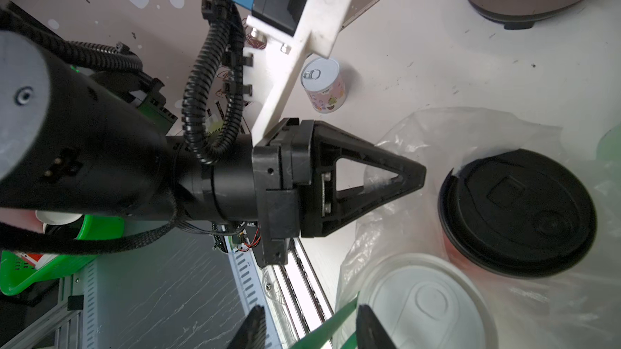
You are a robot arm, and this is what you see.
(1) If the black lid at (516, 207) tows the white lid at (319, 73) behind it, which way is the pair heading in the image, right or left?
Solution: right
(2) If the white lid at (319, 73) is nudged a bit to the left in the camera view, does the horizontal gap between it and the black lid at (516, 207) shrink?
Solution: no
(3) In standard image coordinates, where y grows downward, which of the white lid at (319, 73) or the black lid at (516, 207) has the larger y value?
Solution: the black lid
